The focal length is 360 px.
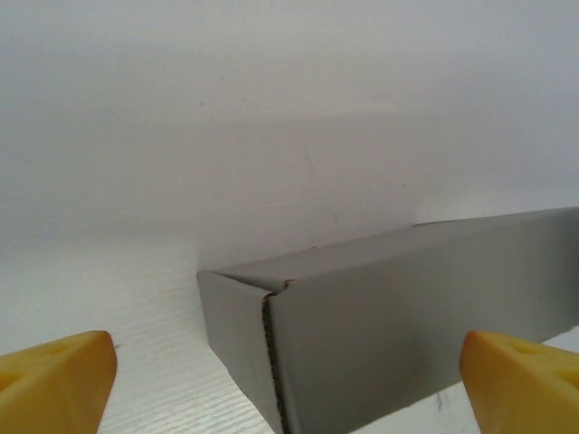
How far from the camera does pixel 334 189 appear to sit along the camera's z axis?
0.709 ft

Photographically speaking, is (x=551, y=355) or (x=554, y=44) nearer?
(x=551, y=355)

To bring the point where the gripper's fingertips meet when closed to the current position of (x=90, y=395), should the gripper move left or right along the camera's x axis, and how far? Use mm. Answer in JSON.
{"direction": "left", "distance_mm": 48}

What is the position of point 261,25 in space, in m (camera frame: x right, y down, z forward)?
(-0.014, -0.111, 0.204)

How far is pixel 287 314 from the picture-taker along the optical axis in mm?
91

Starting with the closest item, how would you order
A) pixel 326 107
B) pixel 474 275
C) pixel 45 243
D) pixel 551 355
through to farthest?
1. pixel 551 355
2. pixel 474 275
3. pixel 45 243
4. pixel 326 107

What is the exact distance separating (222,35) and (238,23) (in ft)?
0.043

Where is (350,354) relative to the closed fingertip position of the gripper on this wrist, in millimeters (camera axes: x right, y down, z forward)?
(16, 3, 3)

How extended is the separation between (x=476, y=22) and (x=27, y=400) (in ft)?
1.127

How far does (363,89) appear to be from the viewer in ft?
0.752

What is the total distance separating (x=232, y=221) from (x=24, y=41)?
4.91 inches

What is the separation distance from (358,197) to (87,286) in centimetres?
15.6

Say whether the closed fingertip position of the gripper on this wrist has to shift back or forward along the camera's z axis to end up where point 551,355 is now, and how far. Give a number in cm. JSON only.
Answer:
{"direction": "back", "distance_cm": 1.8}

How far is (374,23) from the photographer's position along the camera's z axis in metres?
0.236

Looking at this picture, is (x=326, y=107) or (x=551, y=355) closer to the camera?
(x=551, y=355)

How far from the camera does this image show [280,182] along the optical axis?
0.665 ft

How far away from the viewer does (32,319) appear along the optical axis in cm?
15.3

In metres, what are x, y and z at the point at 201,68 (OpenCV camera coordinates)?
(-0.045, -0.080, 0.189)

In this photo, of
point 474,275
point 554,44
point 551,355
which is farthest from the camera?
point 554,44

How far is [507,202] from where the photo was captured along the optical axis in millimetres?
278

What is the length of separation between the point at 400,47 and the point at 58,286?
0.818 ft

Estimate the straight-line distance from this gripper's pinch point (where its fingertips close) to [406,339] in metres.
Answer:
0.036

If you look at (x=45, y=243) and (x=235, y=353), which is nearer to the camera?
(x=235, y=353)

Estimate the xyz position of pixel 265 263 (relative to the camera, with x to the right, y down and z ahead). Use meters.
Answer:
(-0.010, 0.021, 0.164)

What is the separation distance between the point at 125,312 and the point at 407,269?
131mm

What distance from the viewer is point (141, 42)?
17.8 cm

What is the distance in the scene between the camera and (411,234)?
179 mm
